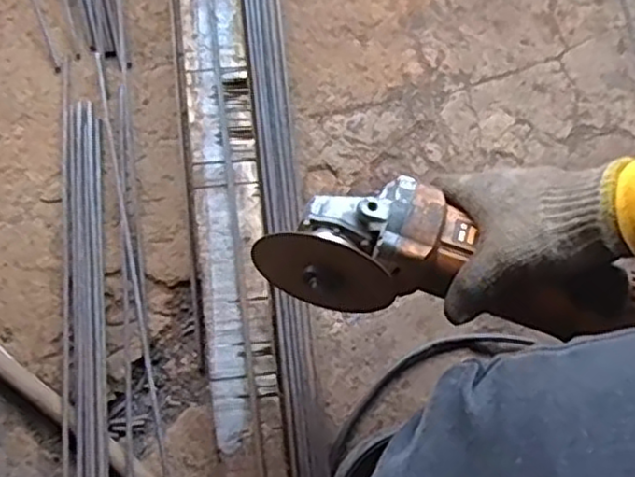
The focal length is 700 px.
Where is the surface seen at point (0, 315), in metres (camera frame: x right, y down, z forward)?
(-0.292, 0.071, 0.632)

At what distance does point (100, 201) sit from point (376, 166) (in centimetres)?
26.6

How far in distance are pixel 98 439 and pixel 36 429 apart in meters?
0.063

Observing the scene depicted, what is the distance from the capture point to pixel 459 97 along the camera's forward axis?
2.260 ft

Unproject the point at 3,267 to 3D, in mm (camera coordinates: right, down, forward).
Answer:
(-294, 27, 641)

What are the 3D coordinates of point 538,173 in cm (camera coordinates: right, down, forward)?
(14.6, -4.3, 46.9)

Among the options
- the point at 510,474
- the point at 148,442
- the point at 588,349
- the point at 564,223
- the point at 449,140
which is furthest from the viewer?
the point at 449,140

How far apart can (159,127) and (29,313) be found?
21.5 cm

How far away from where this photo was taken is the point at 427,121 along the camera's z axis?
68.4 cm

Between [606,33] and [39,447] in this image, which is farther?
[606,33]

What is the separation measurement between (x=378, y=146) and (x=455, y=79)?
10.4 cm

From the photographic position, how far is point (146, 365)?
2.038ft

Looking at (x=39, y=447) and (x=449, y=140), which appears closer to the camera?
(x=39, y=447)

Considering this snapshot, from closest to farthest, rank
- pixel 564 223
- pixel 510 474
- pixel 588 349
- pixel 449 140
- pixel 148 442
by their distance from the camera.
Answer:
1. pixel 510 474
2. pixel 588 349
3. pixel 564 223
4. pixel 148 442
5. pixel 449 140

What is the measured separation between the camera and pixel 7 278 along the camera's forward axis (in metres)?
0.639

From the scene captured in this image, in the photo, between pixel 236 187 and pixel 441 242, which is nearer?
pixel 441 242

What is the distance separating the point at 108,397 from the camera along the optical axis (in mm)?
611

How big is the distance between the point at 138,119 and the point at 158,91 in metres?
0.035

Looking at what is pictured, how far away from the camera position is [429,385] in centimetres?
61.9

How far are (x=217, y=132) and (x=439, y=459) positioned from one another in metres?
0.456

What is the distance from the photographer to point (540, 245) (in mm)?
438

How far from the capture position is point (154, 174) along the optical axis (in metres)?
0.666

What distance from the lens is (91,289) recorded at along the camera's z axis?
2.078 ft
